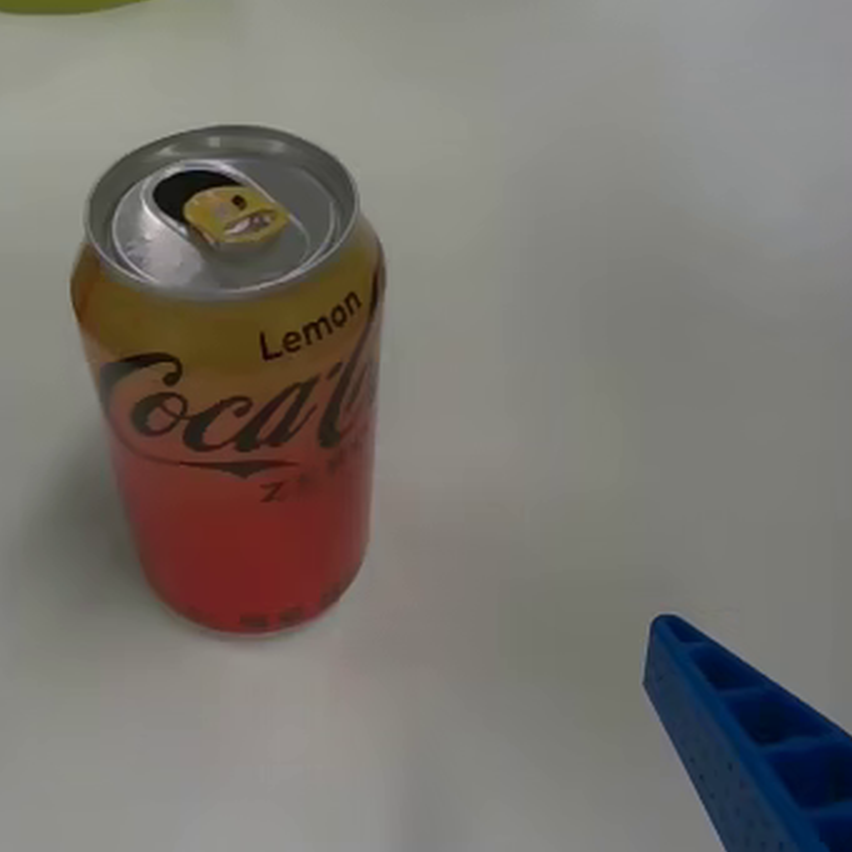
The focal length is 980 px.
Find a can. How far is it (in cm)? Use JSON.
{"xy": [231, 326], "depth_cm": 17.9}
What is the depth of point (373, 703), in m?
0.250
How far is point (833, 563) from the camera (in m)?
0.274
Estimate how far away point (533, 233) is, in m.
0.377
